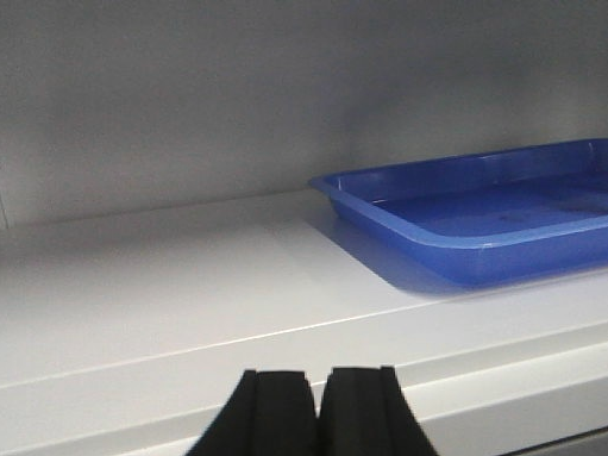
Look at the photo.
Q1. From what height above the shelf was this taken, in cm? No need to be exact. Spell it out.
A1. Thirteen centimetres

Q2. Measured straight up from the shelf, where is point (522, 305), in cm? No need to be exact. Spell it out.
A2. Zero centimetres

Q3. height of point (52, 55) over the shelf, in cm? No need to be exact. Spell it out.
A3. Fourteen centimetres

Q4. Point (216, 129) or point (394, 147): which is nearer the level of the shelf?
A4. Point (394, 147)

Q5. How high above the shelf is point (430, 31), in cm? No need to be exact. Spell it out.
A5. Thirteen centimetres

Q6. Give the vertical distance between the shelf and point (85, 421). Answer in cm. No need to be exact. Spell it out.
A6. Zero centimetres

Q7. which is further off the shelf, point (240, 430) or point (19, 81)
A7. Point (19, 81)

